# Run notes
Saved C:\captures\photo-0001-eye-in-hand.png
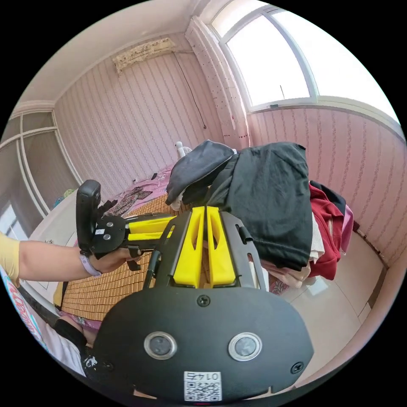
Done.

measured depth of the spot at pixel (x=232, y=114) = 1.31 m
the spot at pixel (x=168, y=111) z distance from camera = 1.41 m
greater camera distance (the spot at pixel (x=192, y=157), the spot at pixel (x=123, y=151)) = the spot at pixel (x=123, y=151)
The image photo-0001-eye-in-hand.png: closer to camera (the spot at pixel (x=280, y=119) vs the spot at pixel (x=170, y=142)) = the spot at pixel (x=280, y=119)
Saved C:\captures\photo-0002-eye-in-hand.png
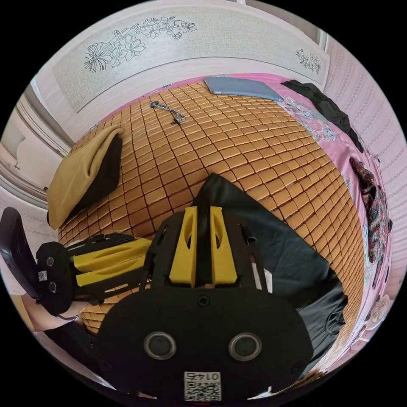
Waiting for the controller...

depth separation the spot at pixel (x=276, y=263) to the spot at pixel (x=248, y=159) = 0.05 m
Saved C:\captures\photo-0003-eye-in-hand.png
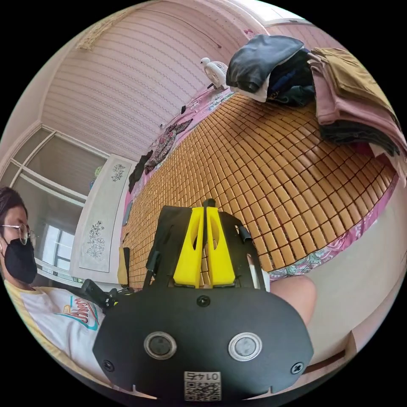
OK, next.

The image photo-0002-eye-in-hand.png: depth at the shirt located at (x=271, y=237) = 0.17 m
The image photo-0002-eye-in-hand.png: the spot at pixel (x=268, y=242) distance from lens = 0.16 m
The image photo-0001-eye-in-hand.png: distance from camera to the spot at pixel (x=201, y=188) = 0.50 m
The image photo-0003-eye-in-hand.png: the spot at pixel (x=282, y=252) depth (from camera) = 0.20 m
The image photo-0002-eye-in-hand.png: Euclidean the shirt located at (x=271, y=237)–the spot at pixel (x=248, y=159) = 0.15 m
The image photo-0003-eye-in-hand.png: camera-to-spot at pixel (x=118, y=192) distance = 1.39 m
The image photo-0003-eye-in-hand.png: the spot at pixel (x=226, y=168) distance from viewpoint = 0.37 m
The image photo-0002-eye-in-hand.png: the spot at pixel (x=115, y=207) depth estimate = 0.19 m
